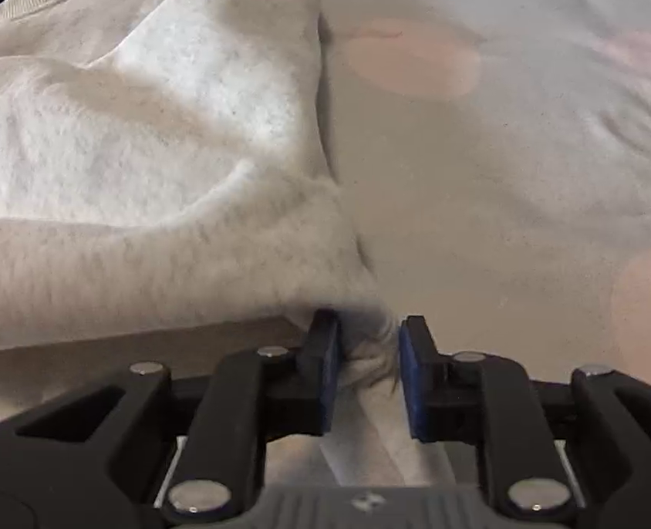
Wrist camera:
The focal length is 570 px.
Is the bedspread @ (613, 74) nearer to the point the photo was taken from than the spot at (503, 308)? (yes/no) No
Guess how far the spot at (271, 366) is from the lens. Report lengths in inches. About 4 in from the camera.
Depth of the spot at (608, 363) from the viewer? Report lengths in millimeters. 176 mm from the camera.
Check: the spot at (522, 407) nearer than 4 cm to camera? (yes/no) No
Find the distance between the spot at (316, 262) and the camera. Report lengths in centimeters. Looks like 15 cm.
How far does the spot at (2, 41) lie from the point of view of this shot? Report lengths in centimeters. I'd estimate 26 cm.
